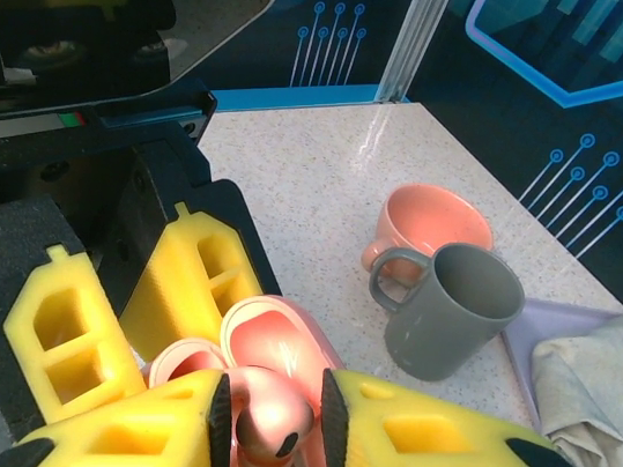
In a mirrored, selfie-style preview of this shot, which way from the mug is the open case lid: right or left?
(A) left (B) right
B

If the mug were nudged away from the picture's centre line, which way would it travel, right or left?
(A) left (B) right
B

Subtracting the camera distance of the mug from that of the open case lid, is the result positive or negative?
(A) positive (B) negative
B

